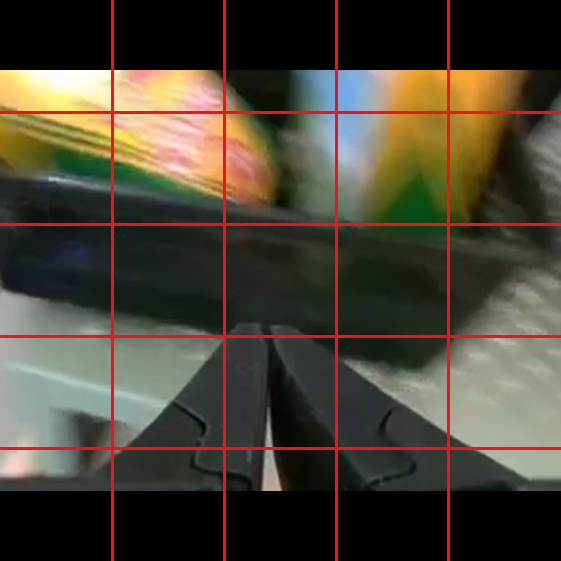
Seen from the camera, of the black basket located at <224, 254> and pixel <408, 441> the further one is the black basket located at <224, 254>.
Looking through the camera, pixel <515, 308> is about 21 cm away.
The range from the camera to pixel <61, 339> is 18 cm.
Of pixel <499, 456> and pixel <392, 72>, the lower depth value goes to pixel <392, 72>.
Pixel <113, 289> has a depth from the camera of 17 cm.
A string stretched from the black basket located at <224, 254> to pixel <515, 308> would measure 10 cm.
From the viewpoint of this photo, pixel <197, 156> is 18 cm away.
